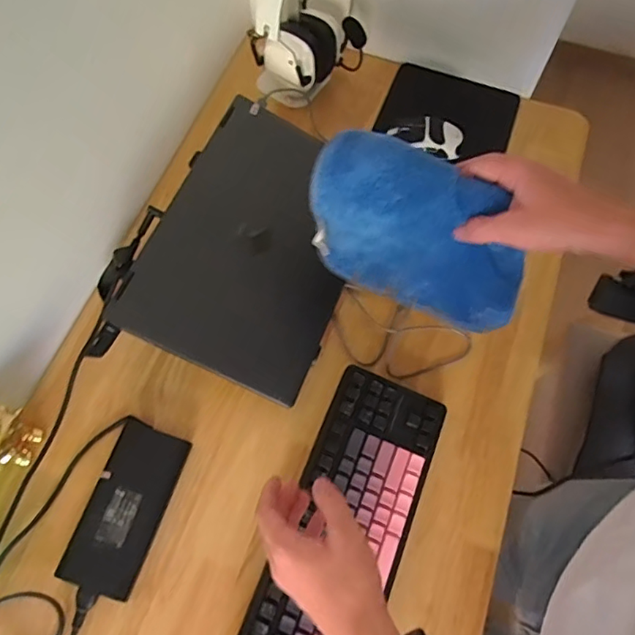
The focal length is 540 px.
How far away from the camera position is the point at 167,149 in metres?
0.98

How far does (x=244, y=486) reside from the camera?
0.65 metres

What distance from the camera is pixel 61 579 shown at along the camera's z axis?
58.8 centimetres

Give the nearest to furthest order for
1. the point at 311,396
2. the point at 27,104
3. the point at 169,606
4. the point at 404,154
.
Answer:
the point at 404,154 < the point at 169,606 < the point at 311,396 < the point at 27,104

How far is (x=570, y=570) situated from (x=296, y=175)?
0.56 m

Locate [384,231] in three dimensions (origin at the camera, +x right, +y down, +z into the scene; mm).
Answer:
(65, -83, 520)

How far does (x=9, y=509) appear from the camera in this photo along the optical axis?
2.088 feet

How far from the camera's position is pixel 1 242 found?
96.0 centimetres

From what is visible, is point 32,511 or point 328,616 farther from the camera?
point 32,511

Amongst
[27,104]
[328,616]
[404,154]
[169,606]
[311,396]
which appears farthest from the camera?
[27,104]

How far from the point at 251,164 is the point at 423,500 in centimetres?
48.7

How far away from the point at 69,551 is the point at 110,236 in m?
0.60

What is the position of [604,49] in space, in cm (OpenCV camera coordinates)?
(99.7, -93.1, 187.4)

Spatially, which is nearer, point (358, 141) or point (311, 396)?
point (358, 141)

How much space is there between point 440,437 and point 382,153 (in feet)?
1.17

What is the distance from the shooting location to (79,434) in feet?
2.18

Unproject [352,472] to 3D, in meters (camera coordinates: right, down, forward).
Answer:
(0.040, 0.178, 0.618)

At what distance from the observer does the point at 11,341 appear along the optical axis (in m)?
0.99

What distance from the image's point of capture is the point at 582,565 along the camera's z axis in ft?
1.46

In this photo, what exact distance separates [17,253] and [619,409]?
1.11 metres

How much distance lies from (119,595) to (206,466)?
16.0 cm

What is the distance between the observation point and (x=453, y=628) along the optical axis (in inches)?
22.99

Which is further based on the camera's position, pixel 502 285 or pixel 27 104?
pixel 27 104
